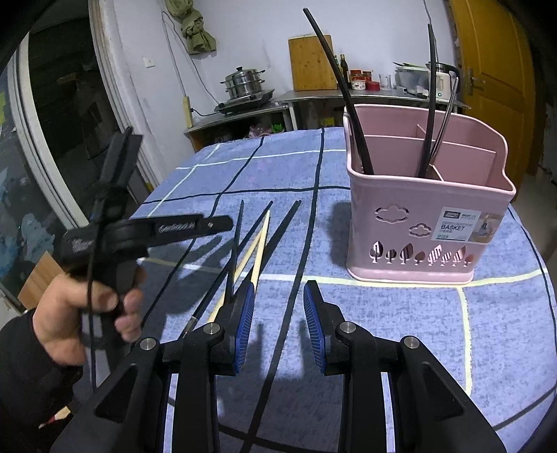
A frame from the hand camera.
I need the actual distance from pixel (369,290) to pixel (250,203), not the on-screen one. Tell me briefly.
About 21.8 cm.

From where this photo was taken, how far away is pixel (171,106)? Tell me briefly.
That's 110.2 cm.

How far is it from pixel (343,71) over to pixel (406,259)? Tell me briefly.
Somewhere around 151.3 cm.

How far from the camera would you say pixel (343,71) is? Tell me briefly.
Close to 110.3 cm.

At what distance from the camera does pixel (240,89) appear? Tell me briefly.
It's about 114.6 cm away.

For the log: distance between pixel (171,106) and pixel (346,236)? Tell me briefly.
Just about 143.6 cm.

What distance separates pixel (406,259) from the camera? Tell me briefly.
Pixel (406,259) sits about 16.4 cm away.

